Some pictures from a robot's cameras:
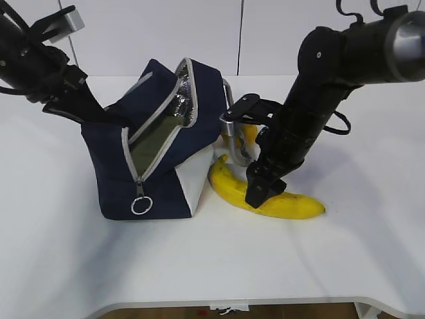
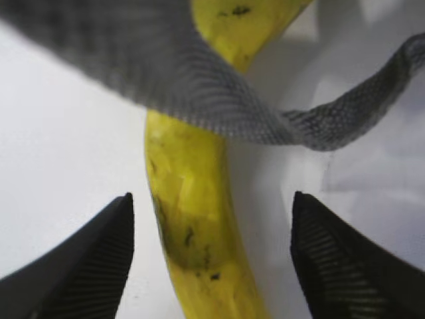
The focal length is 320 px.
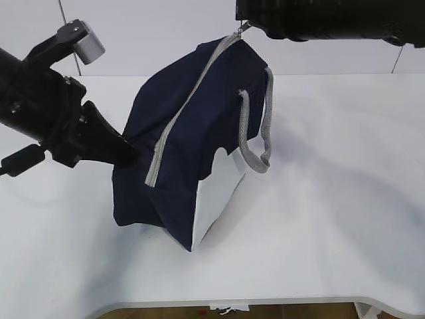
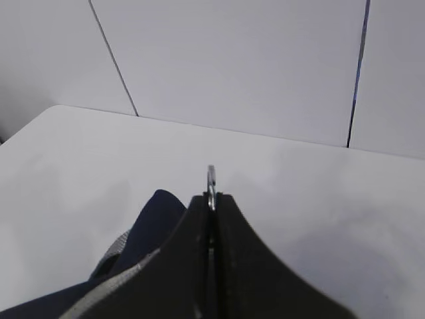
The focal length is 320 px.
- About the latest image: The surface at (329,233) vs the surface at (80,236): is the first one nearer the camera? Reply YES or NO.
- YES
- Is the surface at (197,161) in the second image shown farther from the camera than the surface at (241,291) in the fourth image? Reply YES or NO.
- YES
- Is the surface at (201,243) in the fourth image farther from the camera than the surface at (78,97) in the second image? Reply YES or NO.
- NO
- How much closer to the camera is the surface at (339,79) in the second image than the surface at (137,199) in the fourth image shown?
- 0.355 m
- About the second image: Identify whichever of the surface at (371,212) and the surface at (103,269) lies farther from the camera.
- the surface at (371,212)
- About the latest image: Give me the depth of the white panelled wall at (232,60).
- 0.482 m
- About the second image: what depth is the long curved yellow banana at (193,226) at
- 0.120 m
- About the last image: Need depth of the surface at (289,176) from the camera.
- 0.475 m
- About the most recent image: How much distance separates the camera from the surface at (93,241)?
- 0.458 m
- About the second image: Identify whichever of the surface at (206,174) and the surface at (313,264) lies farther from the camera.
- the surface at (206,174)
